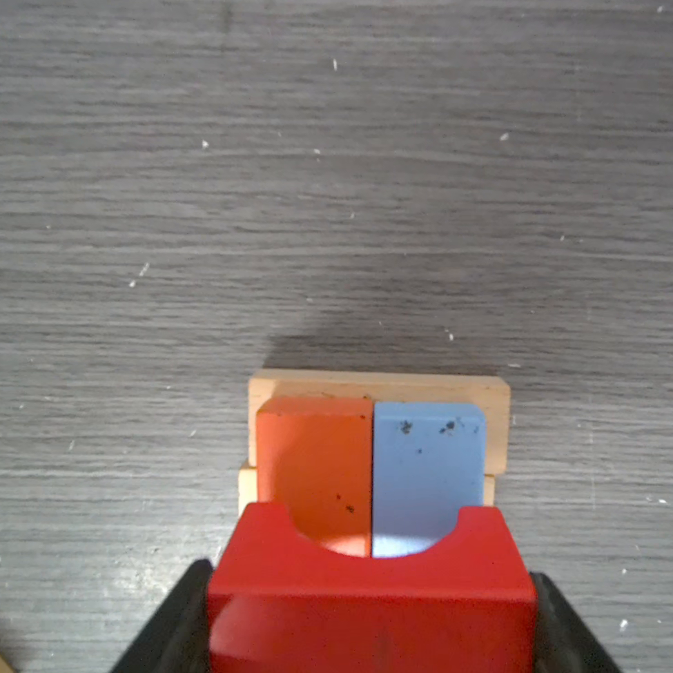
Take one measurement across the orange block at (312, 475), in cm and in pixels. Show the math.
Physical span: about 2.9 cm
Edge pixels: (257, 475), (371, 477)
Span in pixels = sqrt((371 - 257)^2 + (477 - 475)^2) = 114 px
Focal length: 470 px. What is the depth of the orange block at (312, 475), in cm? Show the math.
Depth = focal length * physical span / span in pixels = 470 * 2.9 / 114 = 12.0 cm
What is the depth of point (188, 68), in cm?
13.4
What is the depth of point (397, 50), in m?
0.133
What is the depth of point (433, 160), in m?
0.137
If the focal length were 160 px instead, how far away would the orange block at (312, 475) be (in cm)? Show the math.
Depth = focal length * physical span / span in pixels = 160 * 2.9 / 114 = 4.1 cm
